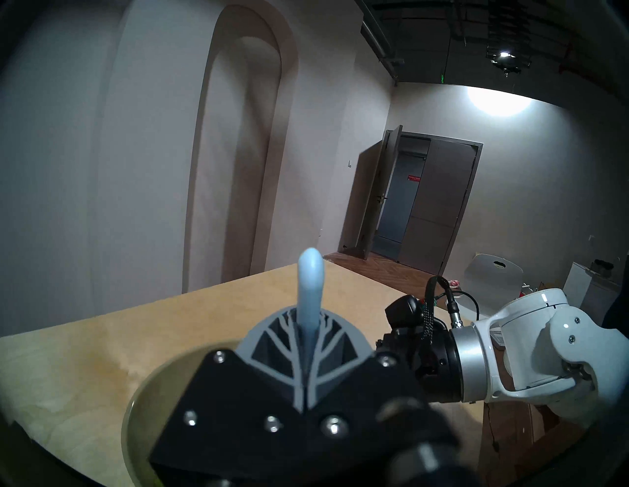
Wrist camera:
camera-to-surface at (323, 384) distance: 70 millimetres
further back: the surface at (216, 436) or the surface at (244, 99): the surface at (244, 99)
lens-to-surface at (453, 383) distance: 192 millimetres
proximity winner the surface at (99, 417) vs the surface at (347, 70): the surface at (99, 417)
